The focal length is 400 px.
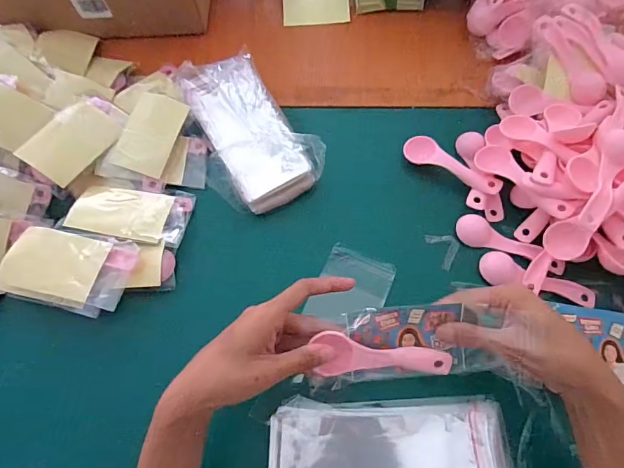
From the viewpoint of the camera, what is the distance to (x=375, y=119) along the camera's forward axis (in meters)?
0.486

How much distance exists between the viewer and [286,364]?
0.940ft

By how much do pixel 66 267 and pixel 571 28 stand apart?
0.586m

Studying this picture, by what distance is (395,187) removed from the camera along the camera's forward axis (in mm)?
451

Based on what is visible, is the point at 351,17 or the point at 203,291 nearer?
the point at 203,291

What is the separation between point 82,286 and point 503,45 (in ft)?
1.810

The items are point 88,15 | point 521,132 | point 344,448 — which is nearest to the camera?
point 344,448

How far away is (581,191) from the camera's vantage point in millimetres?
353

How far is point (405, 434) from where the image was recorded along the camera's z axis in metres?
0.351

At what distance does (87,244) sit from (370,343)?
283mm

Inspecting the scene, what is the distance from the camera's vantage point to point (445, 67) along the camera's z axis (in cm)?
51.1

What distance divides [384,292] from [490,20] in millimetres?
381

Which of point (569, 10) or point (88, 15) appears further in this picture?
point (88, 15)

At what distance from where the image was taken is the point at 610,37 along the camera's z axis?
1.398 ft

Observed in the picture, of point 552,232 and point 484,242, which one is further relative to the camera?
point 484,242

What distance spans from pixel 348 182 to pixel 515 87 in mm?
224

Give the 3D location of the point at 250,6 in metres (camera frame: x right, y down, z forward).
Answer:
(-0.086, -0.321, 0.574)

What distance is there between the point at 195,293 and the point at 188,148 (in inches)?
6.68

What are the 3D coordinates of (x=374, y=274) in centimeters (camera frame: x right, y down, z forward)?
(6.4, 4.1, 40.7)

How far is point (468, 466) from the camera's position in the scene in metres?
0.324

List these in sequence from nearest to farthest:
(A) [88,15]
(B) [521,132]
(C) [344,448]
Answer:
(C) [344,448] → (B) [521,132] → (A) [88,15]

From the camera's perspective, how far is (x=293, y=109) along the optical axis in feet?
1.612

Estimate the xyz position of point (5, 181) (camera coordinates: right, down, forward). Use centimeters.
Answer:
(-30.8, -5.2, 42.2)
